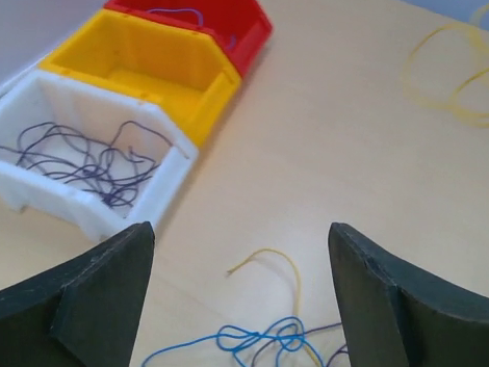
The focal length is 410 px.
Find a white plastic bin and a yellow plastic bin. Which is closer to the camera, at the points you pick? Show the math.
White plastic bin: at (46, 97), depth ~ 41.7 cm
Yellow plastic bin: at (175, 68), depth ~ 49.3 cm
Comparison: 41.7 < 49.3
Answer: white plastic bin
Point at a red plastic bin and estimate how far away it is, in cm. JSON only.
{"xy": [222, 8], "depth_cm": 54.4}
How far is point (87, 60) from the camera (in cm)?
46.5
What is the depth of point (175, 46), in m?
0.467
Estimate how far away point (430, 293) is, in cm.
8.1
